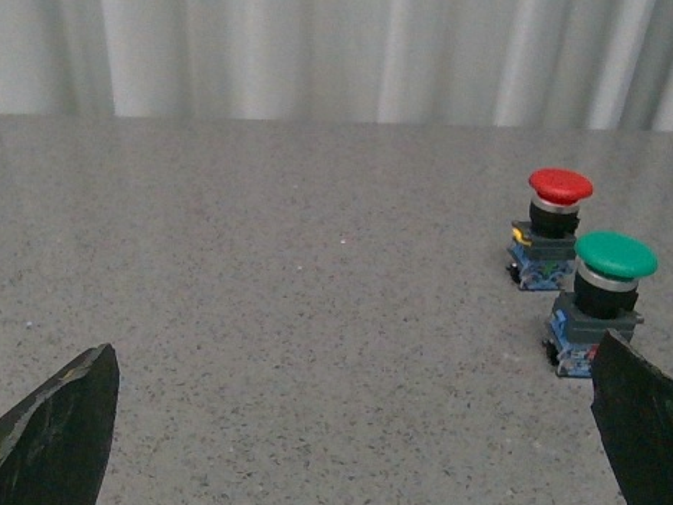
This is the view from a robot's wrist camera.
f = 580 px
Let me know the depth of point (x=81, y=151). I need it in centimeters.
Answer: 58 cm.
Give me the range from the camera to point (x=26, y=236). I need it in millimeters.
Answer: 423 mm.
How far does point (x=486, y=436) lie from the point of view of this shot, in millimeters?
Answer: 285 mm.
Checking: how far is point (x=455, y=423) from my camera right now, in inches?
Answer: 11 in.
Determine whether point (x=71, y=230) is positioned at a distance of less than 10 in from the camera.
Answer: No.
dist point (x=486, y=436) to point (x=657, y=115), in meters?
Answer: 0.58 m.
